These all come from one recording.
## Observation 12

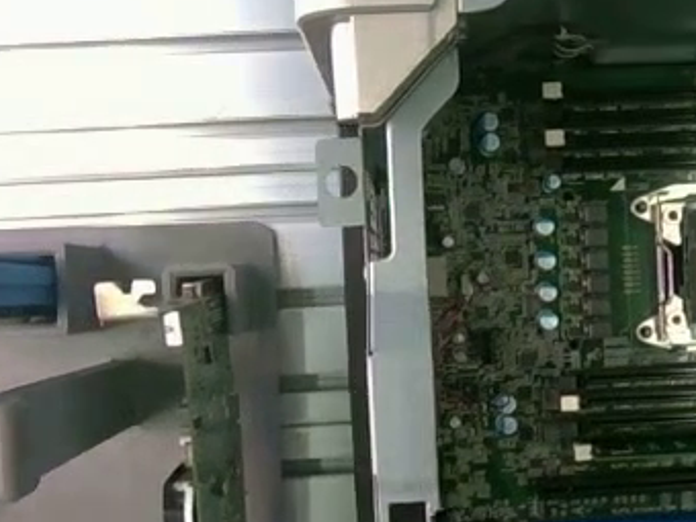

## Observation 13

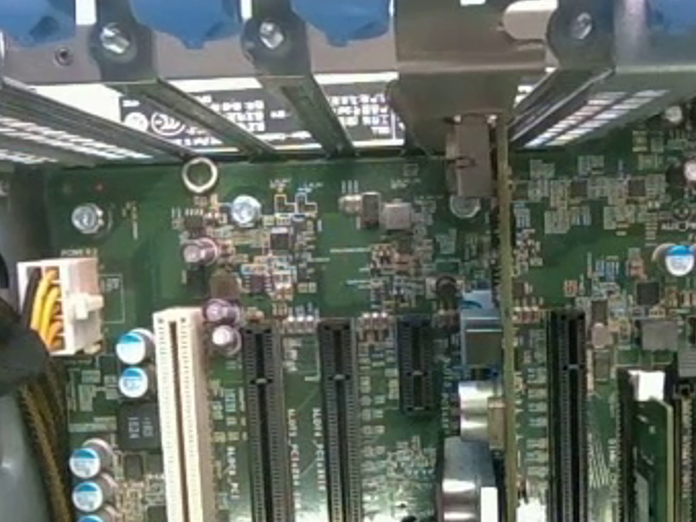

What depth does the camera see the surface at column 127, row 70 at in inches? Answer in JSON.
{"result_in": 4.4}
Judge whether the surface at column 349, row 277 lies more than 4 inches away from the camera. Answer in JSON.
{"result": true}
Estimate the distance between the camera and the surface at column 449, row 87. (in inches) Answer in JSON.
{"result_in": 4.6}
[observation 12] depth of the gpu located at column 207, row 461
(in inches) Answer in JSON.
{"result_in": 12.3}
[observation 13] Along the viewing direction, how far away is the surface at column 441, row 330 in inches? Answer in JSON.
{"result_in": 8.5}
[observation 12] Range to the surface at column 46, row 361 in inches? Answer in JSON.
{"result_in": 15.0}
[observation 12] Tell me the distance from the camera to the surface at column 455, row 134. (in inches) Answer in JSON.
{"result_in": 14.1}
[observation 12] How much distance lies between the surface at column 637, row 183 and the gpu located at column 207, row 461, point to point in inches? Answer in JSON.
{"result_in": 8.6}
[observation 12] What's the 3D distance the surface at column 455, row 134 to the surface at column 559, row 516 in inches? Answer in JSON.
{"result_in": 7.0}
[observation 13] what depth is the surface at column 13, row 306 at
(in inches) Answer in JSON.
{"result_in": 8.4}
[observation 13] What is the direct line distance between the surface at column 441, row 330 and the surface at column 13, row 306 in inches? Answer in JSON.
{"result_in": 4.3}
